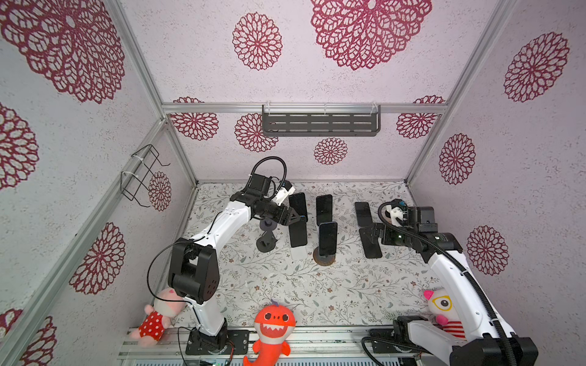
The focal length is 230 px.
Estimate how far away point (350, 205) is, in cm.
113.8
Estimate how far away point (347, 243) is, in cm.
100.4
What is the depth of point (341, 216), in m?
1.099
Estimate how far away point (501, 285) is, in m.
0.741
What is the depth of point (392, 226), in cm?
70.8
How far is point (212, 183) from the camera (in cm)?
125.2
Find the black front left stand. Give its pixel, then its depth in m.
(267, 241), 0.946 m
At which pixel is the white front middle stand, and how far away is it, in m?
(299, 253), 0.958 m
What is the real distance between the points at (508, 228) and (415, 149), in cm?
55.6
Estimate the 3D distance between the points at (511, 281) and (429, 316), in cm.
27.1
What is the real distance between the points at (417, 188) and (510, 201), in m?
0.530
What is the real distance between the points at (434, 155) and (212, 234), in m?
1.068
